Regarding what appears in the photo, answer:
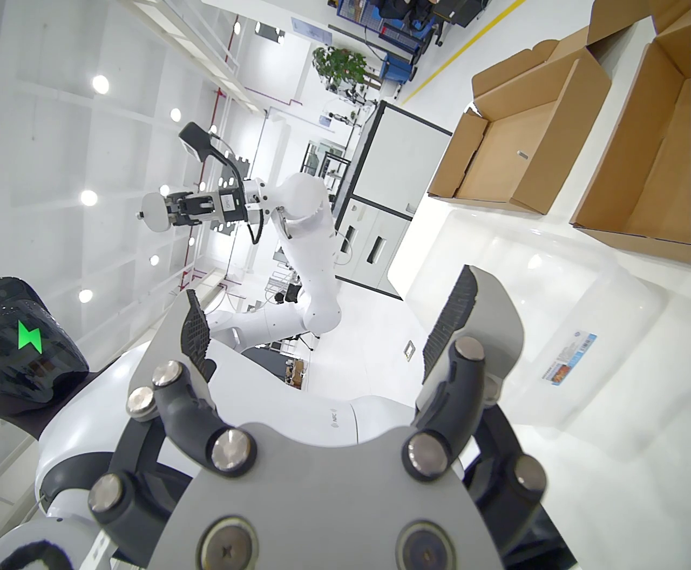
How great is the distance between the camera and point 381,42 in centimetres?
388.2

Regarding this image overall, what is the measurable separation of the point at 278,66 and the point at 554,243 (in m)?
6.316

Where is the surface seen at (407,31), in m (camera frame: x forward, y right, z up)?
(3.754, 1.172, 3.833)

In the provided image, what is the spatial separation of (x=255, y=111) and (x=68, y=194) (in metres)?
3.703

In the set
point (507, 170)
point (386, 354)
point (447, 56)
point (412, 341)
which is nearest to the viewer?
point (507, 170)

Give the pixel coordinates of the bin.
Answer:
(567, 303)

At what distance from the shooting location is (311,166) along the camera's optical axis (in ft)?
17.859

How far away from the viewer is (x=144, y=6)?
8.679 feet

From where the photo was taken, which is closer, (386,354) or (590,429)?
(590,429)

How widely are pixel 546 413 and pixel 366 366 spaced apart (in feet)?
8.257

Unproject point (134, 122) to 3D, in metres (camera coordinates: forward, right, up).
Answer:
(3.495, -2.789, 2.185)

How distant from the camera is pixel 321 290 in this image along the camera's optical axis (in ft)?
1.821

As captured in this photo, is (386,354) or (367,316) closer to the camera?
(386,354)

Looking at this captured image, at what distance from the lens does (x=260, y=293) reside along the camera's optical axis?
619.2 centimetres

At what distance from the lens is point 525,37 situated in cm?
162.0

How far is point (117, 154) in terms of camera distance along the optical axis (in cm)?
342.7

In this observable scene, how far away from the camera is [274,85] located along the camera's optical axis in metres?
5.063

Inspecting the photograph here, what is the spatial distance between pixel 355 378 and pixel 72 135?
4212 millimetres
